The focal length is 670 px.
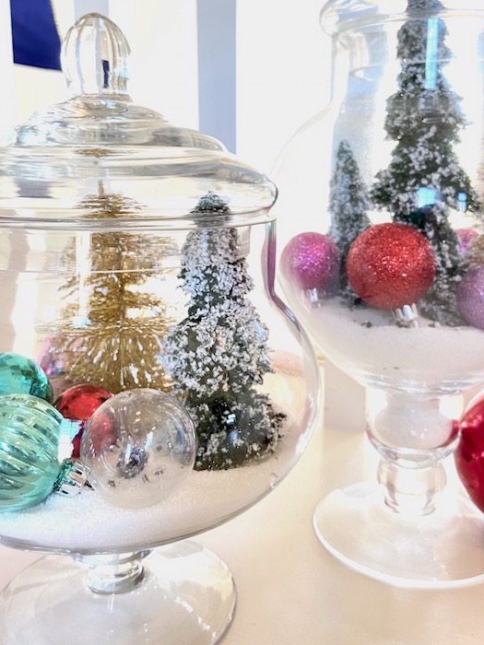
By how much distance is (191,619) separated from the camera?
1.30 feet

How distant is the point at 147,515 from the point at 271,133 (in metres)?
0.64

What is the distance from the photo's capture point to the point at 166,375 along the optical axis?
330 millimetres

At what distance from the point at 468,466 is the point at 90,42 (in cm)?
38

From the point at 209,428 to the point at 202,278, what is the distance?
74 mm

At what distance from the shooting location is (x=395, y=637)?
1.26 feet

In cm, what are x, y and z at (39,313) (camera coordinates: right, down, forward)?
(-11, -1, 38)

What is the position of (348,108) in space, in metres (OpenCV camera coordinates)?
(0.07, -0.15, 0.45)

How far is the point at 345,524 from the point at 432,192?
0.85ft

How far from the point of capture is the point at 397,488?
0.52 m

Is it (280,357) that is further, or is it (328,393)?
(328,393)

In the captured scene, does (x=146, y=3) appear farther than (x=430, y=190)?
Yes

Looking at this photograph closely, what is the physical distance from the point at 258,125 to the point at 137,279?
504 mm

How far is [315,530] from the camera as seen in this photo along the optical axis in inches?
19.6

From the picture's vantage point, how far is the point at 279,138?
84 cm

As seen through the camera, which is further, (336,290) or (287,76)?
(287,76)

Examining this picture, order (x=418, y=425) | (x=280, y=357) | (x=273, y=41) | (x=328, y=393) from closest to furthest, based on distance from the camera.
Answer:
(x=280, y=357) < (x=418, y=425) < (x=328, y=393) < (x=273, y=41)

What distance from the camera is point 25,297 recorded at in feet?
1.24

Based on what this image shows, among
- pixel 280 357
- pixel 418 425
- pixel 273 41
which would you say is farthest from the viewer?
pixel 273 41

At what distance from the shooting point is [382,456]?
1.68ft

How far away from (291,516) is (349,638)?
0.14 metres

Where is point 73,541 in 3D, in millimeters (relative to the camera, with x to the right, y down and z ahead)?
(-77, 100, 310)

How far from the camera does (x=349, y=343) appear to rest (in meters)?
0.44
